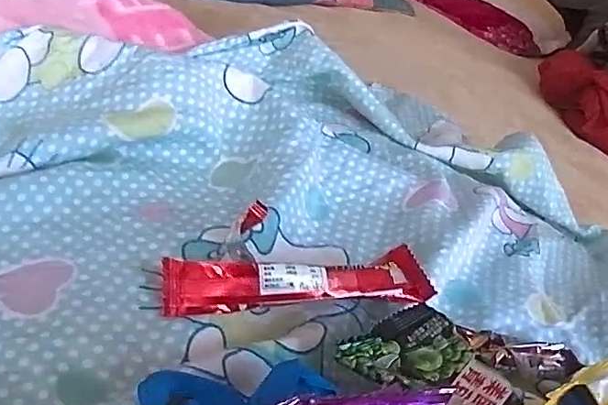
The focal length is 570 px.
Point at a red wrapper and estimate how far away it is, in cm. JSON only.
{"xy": [197, 289], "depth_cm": 20.5}
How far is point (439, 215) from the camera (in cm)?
30.8
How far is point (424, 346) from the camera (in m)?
0.207
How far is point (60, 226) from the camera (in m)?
0.217
